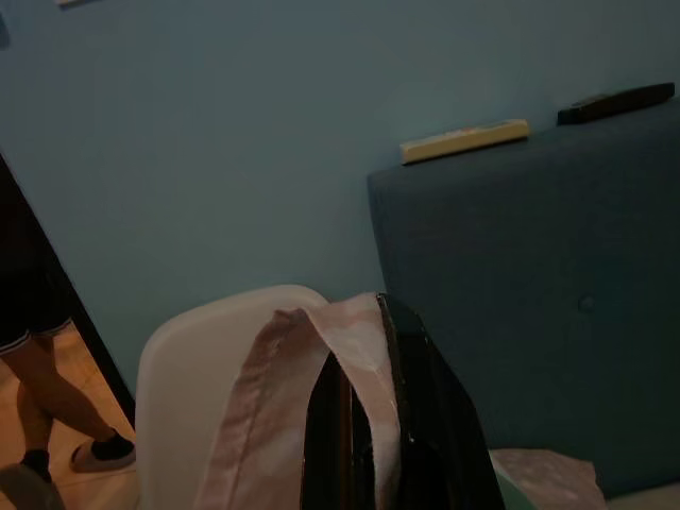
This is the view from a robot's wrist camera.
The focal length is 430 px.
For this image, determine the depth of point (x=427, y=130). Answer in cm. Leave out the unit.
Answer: 56.0
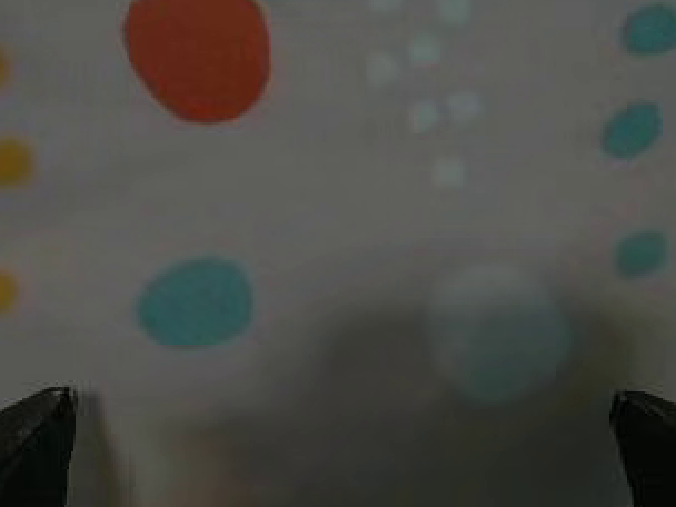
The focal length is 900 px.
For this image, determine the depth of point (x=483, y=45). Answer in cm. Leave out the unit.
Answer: 11.1
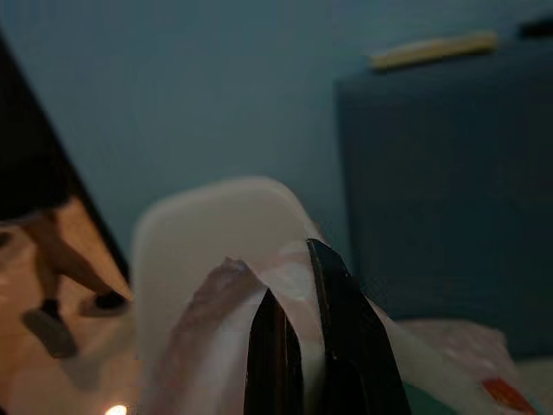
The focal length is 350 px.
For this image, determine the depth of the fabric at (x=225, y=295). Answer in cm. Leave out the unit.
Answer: 9.6
